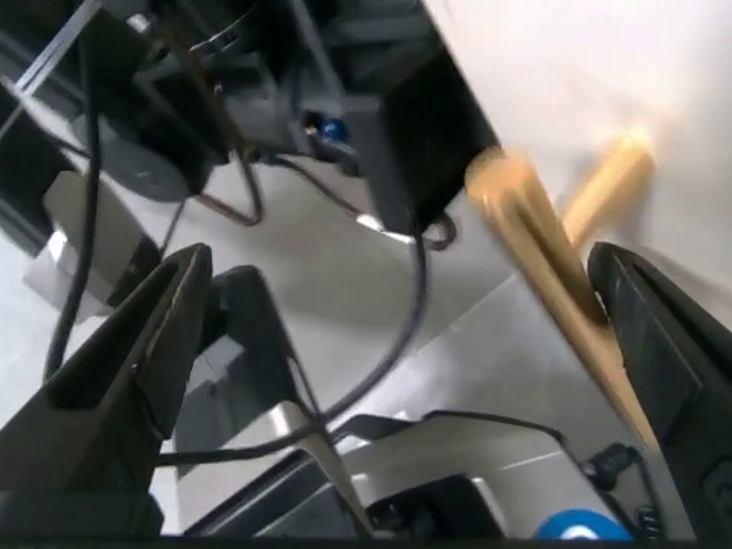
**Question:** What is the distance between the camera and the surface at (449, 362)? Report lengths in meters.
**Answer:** 0.900m

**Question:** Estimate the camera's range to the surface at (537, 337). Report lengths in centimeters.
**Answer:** 81.3cm

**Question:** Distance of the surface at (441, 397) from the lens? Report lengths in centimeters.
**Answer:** 87.9cm

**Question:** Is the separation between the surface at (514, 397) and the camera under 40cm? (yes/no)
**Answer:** No

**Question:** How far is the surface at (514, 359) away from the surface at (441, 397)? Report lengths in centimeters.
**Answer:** 14.6cm

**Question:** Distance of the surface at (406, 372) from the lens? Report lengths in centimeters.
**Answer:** 95.1cm

